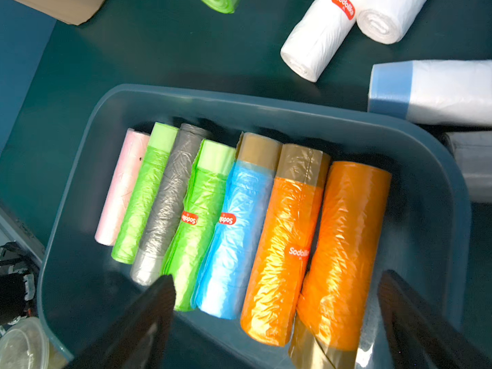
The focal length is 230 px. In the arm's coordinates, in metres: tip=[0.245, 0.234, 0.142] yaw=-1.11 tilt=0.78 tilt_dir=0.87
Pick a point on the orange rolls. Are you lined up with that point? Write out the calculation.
Orange rolls: at (344, 242)
Going straight down, the gripper lands at: (317, 259)
Gap right in the picture ≈ 0.021 m
Gap up in the picture ≈ 0.012 m
Picture right, in the arm's axes = (cos(yaw), sin(yaw)) = (cos(-1.11), sin(-1.11)) = (0.445, -0.896)
Picture up, in the arm's axes = (-sin(yaw), cos(yaw)) = (0.896, 0.445)
Move = gap right · picture right + gap up · picture up = 0.021 · (0.445, -0.896) + 0.012 · (0.896, 0.445) = (0.020, -0.013) m
Goal = tip + move = (0.245, 0.234) + (0.020, -0.013) = (0.265, 0.221) m
Length of the move = √(0.020² + (-0.013)²) = 0.024 m
Lined up (within 0.02 m)? 0.024 ≥ 0.02, so no
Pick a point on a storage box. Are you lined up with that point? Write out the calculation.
Storage box: at (453, 186)
Going straight down, the gripper lands at: (317, 259)
Gap right in the picture ≈ 0.083 m
Gap up in the picture ≈ 0.045 m
Picture right, in the arm's axes = (cos(yaw), sin(yaw)) = (cos(-1.11), sin(-1.11)) = (0.445, -0.896)
Picture up, in the arm's axes = (-sin(yaw), cos(yaw)) = (0.896, 0.445)
Move = gap right · picture right + gap up · picture up = 0.083 · (0.445, -0.896) + 0.045 · (0.896, 0.445) = (0.077, -0.054) m
Goal = tip + move = (0.245, 0.234) + (0.077, -0.054) = (0.322, 0.180) m
Length of the move = √(0.077² + (-0.054)²) = 0.094 m
Lined up (within 0.02 m)? 0.094 ≥ 0.02, so no
